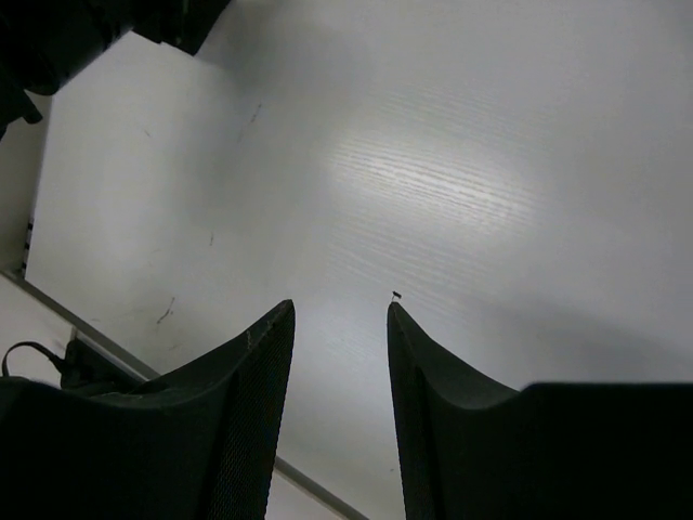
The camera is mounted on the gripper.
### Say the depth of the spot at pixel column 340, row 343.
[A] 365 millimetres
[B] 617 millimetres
A

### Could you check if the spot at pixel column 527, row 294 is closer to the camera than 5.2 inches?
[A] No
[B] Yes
A

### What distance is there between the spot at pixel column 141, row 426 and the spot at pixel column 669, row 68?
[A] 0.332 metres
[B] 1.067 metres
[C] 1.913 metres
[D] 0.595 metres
A

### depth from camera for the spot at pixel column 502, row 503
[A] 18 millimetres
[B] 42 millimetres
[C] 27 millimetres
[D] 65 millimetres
B

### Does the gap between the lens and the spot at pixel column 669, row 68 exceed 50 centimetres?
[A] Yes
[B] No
B

